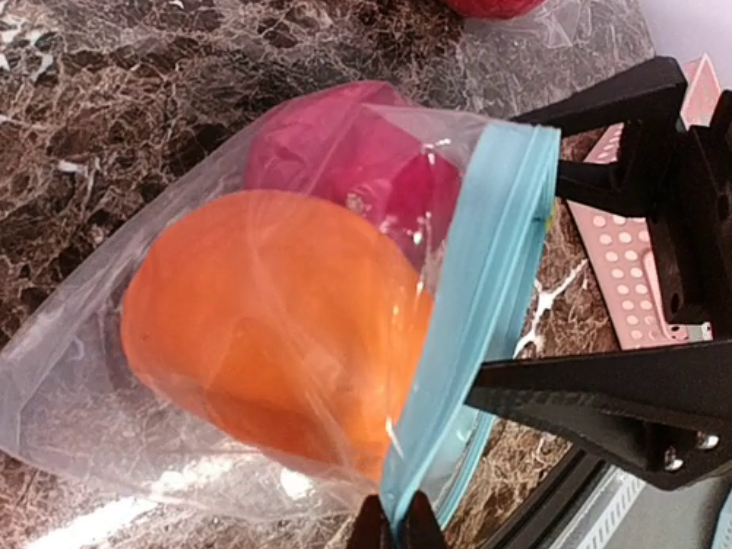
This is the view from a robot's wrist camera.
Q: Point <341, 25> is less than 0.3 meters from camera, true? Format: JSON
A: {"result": true}
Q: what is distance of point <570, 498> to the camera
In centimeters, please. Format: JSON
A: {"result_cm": 32.7}
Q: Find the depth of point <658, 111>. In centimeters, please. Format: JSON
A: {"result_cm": 13.5}
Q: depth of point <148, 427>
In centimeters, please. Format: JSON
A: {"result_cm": 16.4}
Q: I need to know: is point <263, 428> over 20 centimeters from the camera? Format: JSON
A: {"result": false}
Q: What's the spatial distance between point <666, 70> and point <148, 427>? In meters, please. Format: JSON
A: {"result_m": 0.214}
